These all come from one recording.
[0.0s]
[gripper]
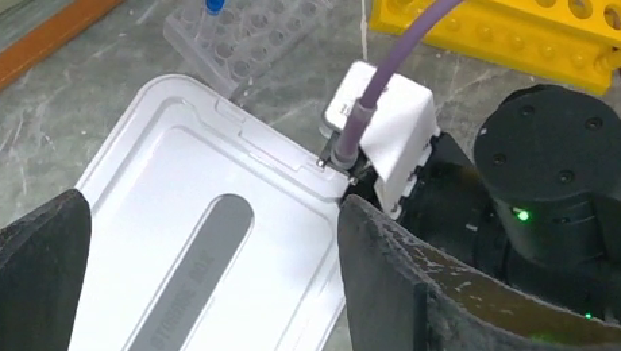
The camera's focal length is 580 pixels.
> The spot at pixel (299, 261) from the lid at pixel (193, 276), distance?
8.2 centimetres
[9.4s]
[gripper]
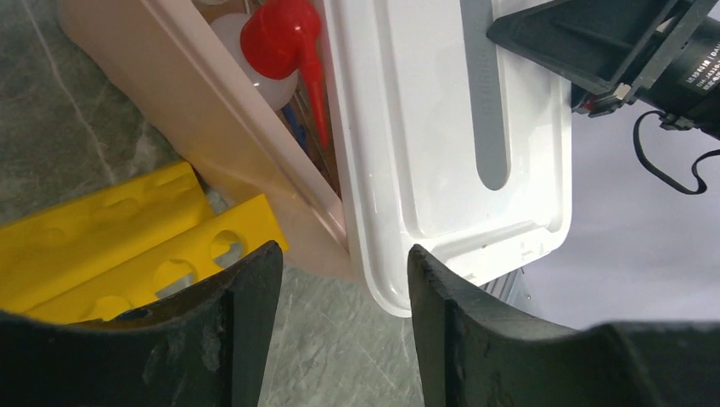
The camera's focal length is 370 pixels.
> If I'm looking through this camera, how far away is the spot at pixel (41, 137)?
21.6 centimetres
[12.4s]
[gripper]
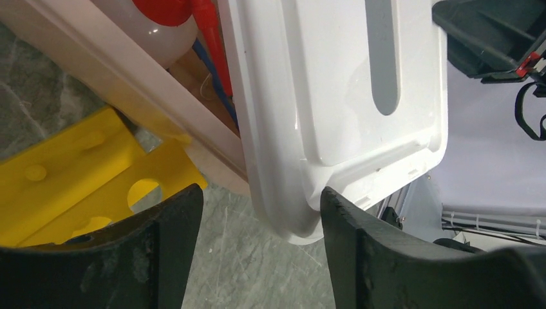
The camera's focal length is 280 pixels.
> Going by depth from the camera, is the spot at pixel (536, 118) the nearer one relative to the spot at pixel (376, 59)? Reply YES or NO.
NO
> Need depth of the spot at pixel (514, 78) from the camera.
23.4 centimetres
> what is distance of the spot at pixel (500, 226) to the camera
63.1 centimetres
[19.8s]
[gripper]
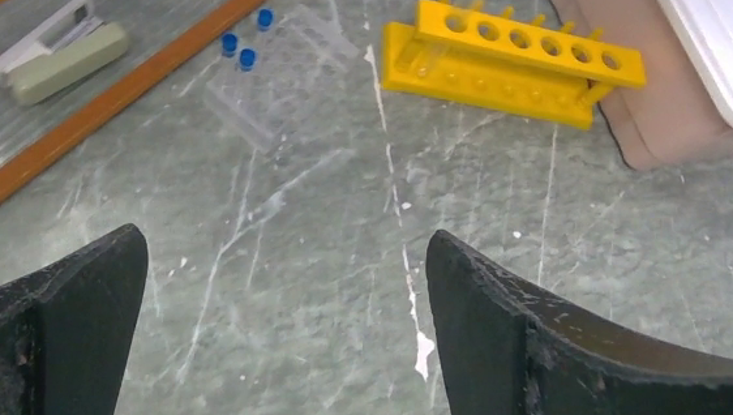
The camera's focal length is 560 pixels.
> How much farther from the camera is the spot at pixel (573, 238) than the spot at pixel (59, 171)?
13.6 centimetres
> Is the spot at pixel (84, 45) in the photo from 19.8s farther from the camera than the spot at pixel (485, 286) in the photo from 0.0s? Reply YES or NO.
YES
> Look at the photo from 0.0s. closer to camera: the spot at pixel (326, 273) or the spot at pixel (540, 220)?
the spot at pixel (540, 220)
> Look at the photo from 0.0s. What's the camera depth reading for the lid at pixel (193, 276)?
43.3 centimetres
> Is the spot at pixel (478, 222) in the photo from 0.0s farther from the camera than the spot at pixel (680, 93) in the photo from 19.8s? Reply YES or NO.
NO
